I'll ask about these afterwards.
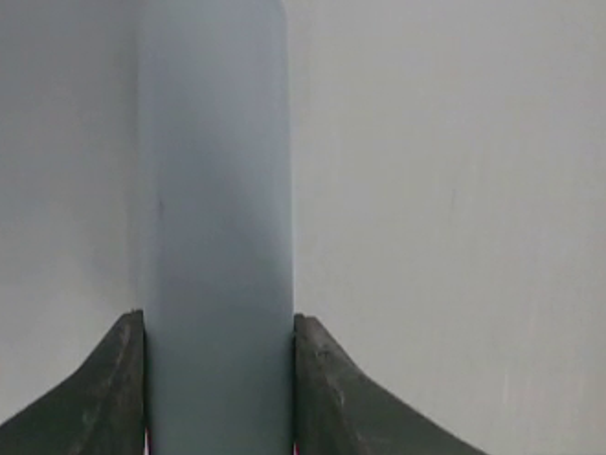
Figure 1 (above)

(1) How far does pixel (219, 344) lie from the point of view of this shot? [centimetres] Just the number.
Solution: 13.2
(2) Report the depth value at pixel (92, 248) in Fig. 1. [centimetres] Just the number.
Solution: 17.9
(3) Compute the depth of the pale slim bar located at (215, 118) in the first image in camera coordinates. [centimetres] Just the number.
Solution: 13.4
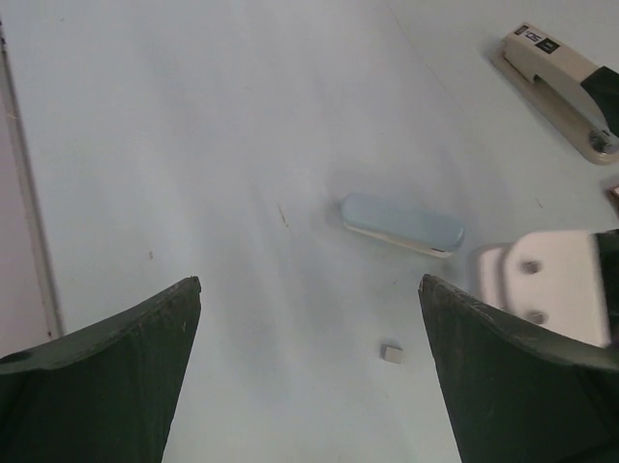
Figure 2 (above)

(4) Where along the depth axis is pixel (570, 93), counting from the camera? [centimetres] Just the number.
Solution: 33.1
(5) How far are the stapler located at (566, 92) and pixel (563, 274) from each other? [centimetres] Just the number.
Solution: 25.5
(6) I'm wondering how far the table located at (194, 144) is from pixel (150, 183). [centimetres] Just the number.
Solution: 6.2
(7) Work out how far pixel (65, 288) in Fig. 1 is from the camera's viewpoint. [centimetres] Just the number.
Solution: 18.1
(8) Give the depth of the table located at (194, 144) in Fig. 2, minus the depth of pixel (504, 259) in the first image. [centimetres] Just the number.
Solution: 20.8
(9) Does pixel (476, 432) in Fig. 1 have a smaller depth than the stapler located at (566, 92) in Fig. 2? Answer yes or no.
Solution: Yes.
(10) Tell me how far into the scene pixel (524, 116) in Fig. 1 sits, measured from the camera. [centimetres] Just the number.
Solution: 18.1
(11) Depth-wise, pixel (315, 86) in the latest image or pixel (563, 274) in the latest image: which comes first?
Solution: pixel (563, 274) in the latest image
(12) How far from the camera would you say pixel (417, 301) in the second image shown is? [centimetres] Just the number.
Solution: 34.8
